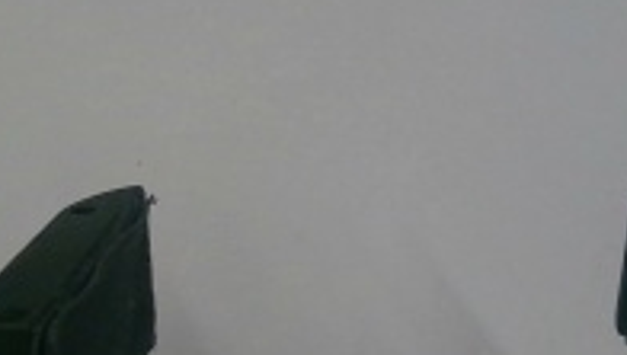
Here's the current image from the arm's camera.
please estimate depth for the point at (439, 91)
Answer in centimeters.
23.7 cm or so.
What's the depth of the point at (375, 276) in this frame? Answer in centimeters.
The point at (375, 276) sits about 17.8 cm away.
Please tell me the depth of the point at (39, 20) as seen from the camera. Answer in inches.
8.3 in from the camera.
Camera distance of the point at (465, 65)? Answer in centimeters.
Somewhere near 25.2 cm.
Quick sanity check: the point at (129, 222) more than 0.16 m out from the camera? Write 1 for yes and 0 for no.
0
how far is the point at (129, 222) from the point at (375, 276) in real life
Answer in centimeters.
Straight line: 10.1 cm.
